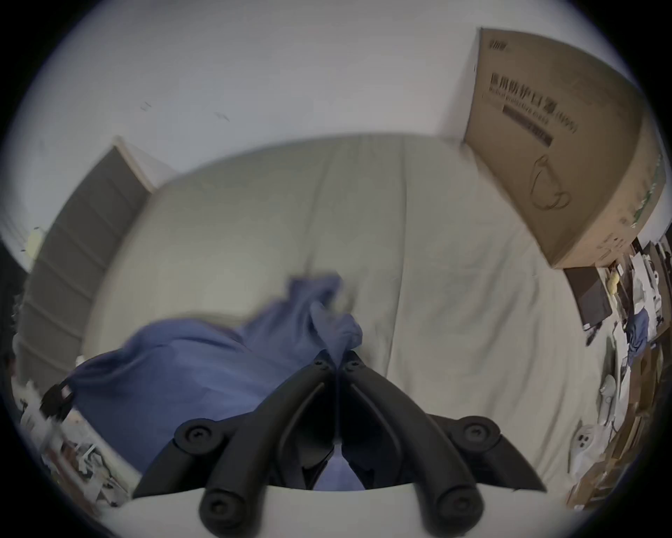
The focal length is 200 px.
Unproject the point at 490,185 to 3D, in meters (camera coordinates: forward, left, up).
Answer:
(0.418, -0.435, 0.237)

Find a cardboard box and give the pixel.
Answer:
(567, 146)

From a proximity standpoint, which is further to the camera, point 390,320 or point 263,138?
point 263,138

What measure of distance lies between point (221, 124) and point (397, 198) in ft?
2.349

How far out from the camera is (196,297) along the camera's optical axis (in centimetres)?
32.8

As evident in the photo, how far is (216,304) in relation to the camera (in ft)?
1.036

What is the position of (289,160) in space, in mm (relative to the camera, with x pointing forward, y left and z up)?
(533, 137, 328)

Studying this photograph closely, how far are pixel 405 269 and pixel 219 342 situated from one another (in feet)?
1.017

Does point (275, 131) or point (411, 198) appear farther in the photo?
point (275, 131)

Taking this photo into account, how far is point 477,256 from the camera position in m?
0.309

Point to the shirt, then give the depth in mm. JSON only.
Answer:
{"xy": [202, 368], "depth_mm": 231}

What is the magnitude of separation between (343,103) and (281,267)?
0.607m

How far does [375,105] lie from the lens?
53.1cm

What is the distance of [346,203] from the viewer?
40.1cm

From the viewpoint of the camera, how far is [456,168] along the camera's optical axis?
458 millimetres

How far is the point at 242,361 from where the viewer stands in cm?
23.4

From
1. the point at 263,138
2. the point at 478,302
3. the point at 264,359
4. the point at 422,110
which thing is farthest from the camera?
the point at 263,138

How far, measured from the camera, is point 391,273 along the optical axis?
311 millimetres

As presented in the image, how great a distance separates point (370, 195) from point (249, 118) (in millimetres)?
575
